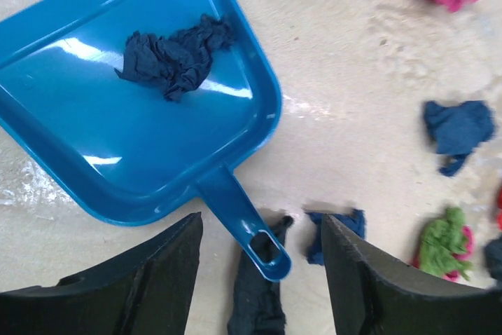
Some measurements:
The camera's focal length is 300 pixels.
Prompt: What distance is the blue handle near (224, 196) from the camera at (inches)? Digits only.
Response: 6.8

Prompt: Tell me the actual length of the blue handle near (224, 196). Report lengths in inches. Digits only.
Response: 3.0

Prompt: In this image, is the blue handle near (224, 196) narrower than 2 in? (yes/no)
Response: yes

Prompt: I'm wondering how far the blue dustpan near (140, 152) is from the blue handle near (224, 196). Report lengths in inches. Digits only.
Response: 2.0

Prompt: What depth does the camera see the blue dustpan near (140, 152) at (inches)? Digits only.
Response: 6.5

